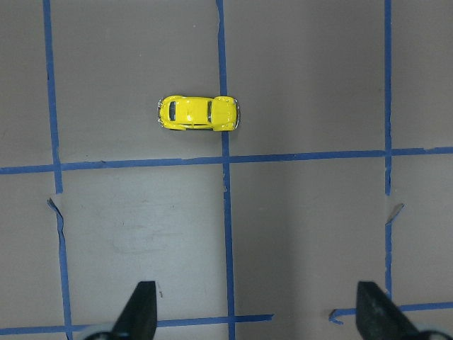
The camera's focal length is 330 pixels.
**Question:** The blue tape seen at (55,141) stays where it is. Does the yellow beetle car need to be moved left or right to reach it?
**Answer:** left

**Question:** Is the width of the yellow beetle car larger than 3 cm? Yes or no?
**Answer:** yes

